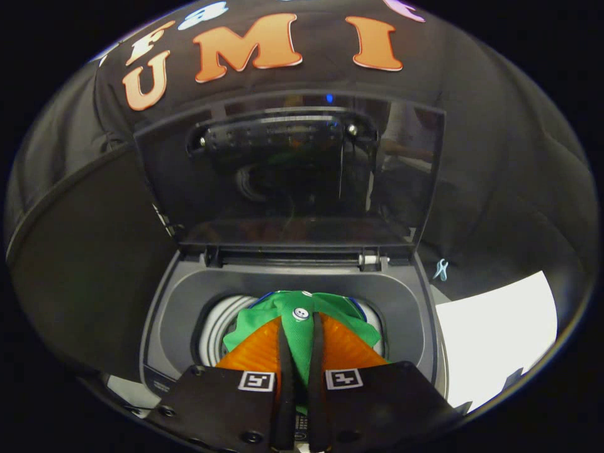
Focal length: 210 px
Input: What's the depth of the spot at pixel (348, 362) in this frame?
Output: Approx. 7.5 cm.
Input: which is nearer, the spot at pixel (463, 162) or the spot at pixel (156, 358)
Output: The spot at pixel (156, 358).
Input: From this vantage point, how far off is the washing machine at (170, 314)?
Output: Approx. 24.8 cm.
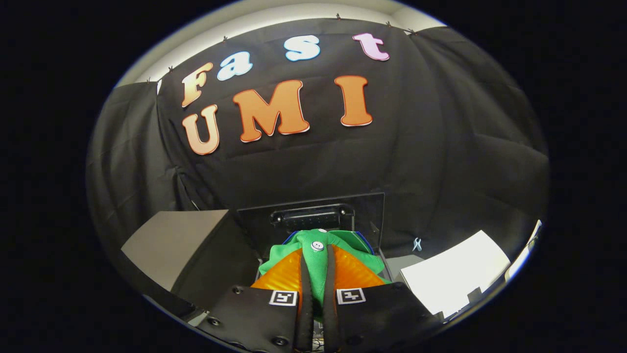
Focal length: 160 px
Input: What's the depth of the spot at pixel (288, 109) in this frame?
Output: Approx. 73.4 cm.
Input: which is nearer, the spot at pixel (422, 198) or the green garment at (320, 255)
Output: The green garment at (320, 255).
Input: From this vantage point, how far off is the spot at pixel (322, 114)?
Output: Approx. 74.8 cm.
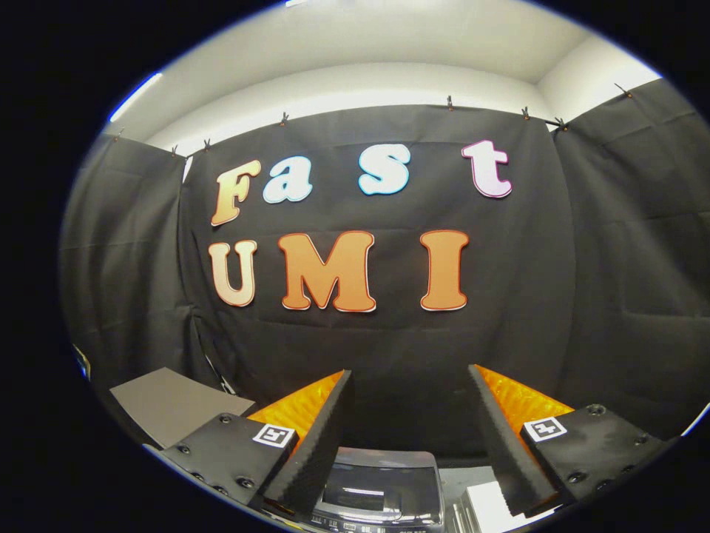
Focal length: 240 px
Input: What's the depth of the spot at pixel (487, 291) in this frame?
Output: Approx. 76.9 cm.
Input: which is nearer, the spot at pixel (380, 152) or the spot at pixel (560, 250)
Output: The spot at pixel (560, 250).
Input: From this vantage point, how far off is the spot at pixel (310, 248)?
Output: Approx. 93.3 cm.
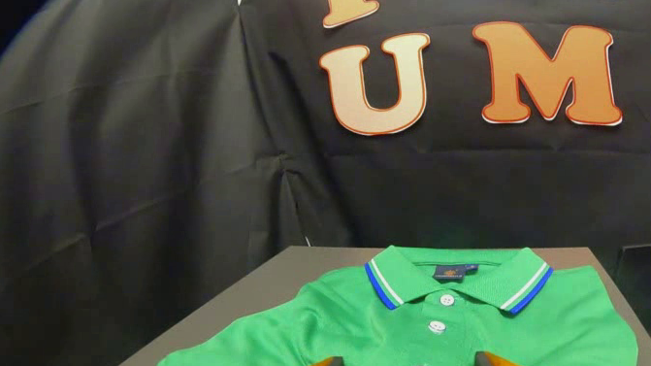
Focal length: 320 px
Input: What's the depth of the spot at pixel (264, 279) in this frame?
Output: Approx. 35.9 cm.
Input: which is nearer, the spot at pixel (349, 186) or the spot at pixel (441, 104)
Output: The spot at pixel (441, 104).
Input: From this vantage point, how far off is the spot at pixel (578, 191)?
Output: Approx. 65.5 cm.
